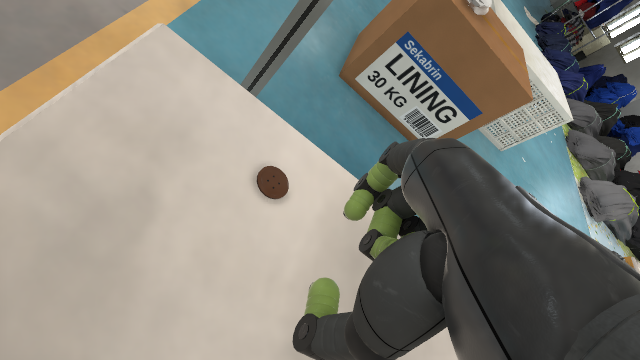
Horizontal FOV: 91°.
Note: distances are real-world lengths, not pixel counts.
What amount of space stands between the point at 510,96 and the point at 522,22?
230.49 inches

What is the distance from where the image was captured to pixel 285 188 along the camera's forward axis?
10.06 inches

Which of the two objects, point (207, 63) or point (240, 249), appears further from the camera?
point (207, 63)

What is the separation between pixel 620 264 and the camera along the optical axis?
0.223ft

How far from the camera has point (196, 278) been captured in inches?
7.64

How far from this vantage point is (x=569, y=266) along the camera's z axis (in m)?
0.066

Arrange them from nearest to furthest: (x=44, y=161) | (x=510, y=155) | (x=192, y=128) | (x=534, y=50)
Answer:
(x=44, y=161) < (x=192, y=128) < (x=534, y=50) < (x=510, y=155)

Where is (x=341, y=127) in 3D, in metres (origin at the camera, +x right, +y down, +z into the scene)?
(0.106, -0.258, 1.558)

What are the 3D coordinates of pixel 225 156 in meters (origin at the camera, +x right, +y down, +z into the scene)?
(-0.071, -0.018, 0.238)

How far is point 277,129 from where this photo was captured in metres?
0.278

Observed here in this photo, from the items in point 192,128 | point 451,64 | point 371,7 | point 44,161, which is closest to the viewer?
point 44,161

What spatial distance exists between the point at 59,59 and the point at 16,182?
3.329 ft

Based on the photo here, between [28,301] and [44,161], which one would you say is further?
[44,161]

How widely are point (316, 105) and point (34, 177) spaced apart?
139.4cm

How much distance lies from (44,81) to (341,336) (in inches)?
43.74

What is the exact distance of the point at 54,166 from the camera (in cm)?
17.2

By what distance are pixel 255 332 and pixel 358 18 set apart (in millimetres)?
2235

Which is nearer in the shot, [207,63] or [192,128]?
[192,128]

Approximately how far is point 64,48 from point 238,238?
1.076 meters

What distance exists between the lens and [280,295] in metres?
0.222

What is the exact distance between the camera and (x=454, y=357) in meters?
0.305

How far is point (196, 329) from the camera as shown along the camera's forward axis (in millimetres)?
184

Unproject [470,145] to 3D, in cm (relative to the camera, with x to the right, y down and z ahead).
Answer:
(114.2, -26.2, 240.5)
